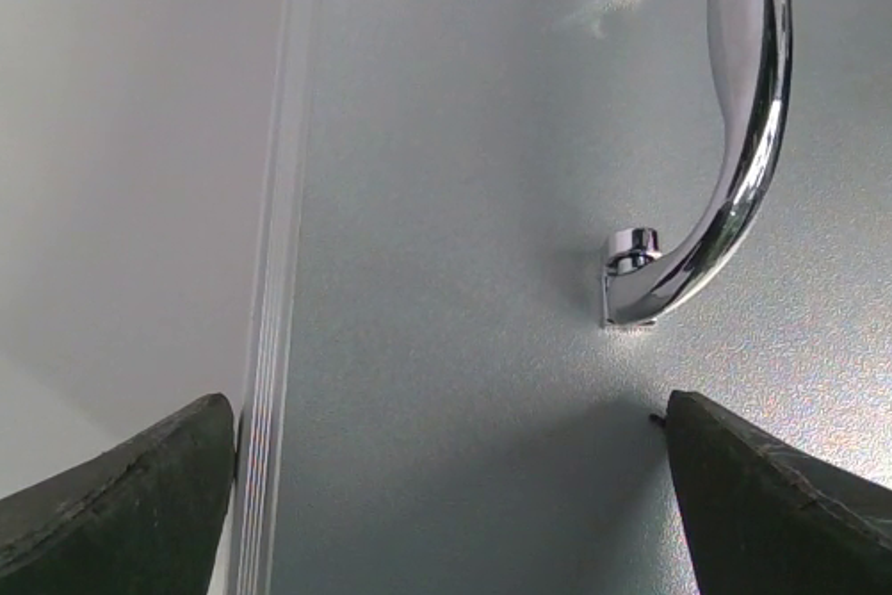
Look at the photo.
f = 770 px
Input: How far ahead, along the approach direction, is the chrome handle from the gripper fingers?
Output: about 0.5in
Input: Operator question: is the chrome handle to the gripper's left in this view?
Output: no
